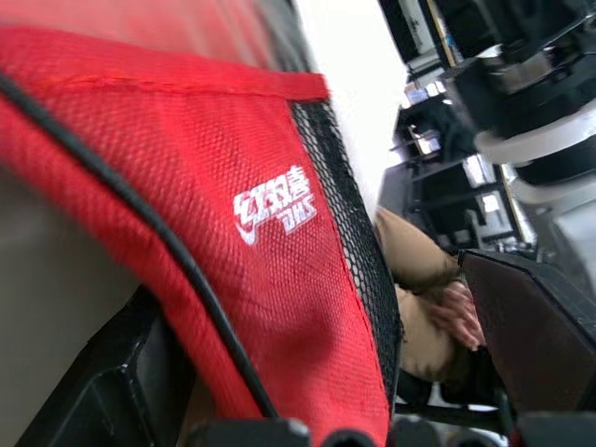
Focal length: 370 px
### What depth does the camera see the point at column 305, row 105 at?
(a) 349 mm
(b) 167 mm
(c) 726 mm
b

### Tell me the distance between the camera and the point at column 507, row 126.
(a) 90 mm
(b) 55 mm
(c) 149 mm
c

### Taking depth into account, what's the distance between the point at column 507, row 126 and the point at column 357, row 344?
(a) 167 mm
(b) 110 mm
b

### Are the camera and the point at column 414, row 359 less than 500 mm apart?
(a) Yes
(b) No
b

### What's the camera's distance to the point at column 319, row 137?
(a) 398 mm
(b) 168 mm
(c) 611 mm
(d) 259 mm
b

